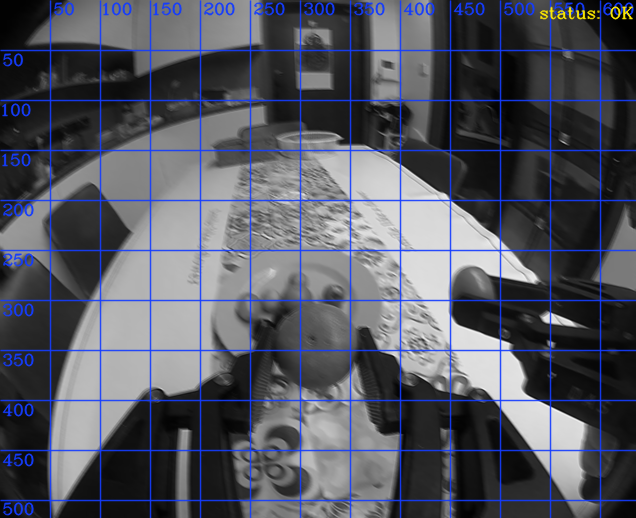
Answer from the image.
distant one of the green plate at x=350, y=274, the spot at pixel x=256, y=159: the spot at pixel x=256, y=159
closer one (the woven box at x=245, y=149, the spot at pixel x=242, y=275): the spot at pixel x=242, y=275
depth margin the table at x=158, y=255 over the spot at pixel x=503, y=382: 22.1 cm
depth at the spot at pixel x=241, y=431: 6.3 cm
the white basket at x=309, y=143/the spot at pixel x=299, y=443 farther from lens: the white basket at x=309, y=143
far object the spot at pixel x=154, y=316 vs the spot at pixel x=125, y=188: the spot at pixel x=125, y=188
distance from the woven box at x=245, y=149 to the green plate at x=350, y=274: 77.5 cm
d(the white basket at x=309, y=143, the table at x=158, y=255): 67.8 cm
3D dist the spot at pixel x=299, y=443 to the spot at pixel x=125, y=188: 152.0 cm
